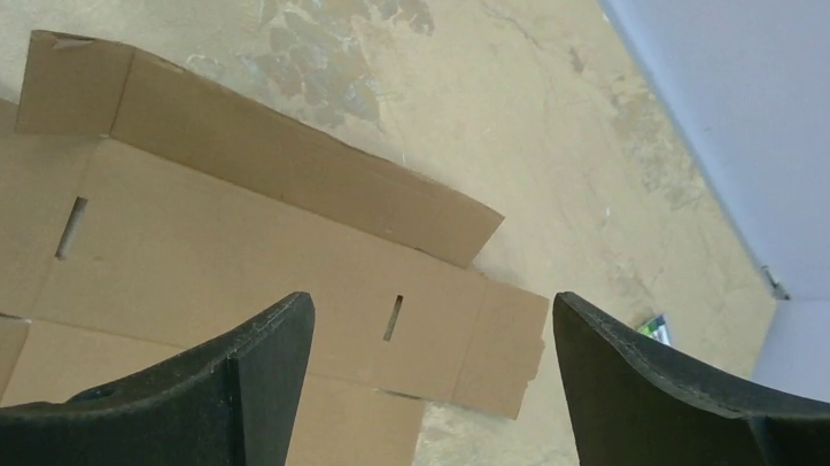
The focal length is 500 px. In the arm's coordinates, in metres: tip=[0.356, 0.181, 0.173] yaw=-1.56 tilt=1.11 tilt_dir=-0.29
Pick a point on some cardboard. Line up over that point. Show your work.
Cardboard: at (129, 237)
Going straight down, the gripper lands at: (288, 307)
Offset right in the picture ≈ -0.083 m
Offset up in the picture ≈ 0.035 m
Picture right, in the arm's axes = (cos(yaw), sin(yaw)) = (cos(-1.56), sin(-1.56)) = (0.011, -1.000)
Picture up, in the arm's axes = (-sin(yaw), cos(yaw)) = (1.000, 0.011)
Move = offset right × picture right + offset up × picture up = -0.083 × (0.011, -1.000) + 0.035 × (1.000, 0.011) = (0.034, 0.083) m
Target = tip + move = (0.356, 0.181) + (0.034, 0.083) = (0.390, 0.264) m
Distance to move = √(0.034² + 0.083²) = 0.090 m
Lined up already (within 0.02 m)? 0.090 ≥ 0.02, so no
